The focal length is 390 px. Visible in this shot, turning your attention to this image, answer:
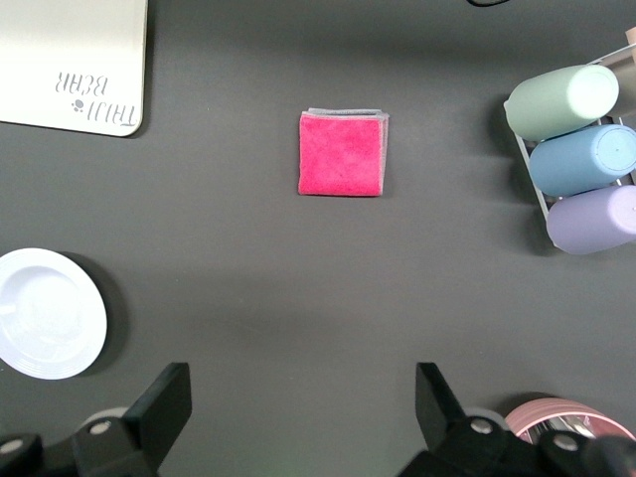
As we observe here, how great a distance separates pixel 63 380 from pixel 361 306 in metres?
0.542

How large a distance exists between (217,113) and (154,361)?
0.419 m

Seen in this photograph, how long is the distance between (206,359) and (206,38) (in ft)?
1.632

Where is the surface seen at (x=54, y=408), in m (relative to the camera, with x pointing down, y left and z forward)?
(0.303, 0.479, 0.684)

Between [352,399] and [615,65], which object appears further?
[352,399]

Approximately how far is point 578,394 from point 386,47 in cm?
59.2

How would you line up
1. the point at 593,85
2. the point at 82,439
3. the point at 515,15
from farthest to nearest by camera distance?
the point at 515,15 > the point at 593,85 > the point at 82,439

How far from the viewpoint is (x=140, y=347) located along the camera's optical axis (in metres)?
0.643

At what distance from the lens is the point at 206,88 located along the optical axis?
0.565m

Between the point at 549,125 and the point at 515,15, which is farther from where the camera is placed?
the point at 515,15

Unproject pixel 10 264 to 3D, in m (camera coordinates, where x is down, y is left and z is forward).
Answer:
(0.040, 0.499, 0.611)

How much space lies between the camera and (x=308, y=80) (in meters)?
0.549

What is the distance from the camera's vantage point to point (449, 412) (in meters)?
0.114

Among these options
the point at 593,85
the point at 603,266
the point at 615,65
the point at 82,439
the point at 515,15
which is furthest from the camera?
the point at 603,266

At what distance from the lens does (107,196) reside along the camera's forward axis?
0.608 m

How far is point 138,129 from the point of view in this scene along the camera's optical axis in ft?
1.919

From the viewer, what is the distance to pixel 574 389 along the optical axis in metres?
0.583

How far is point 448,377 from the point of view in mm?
599

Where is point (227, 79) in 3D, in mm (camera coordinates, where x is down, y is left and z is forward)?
(-234, 138, 560)

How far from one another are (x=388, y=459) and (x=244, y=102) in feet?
2.002

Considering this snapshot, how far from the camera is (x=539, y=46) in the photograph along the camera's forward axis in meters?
0.514

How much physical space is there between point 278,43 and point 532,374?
0.622m

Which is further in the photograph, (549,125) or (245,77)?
(245,77)
